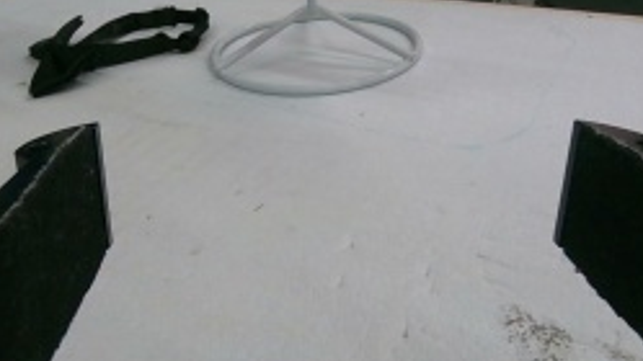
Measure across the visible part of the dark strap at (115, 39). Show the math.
Physical size ≈ 12.3 cm
Edges: (39, 62), (205, 12)
Size in pixels = √((205 − 39)² + (62 − 12)²) = 173 px
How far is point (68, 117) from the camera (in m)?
0.317
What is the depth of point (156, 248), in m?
0.209
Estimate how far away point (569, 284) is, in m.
0.174
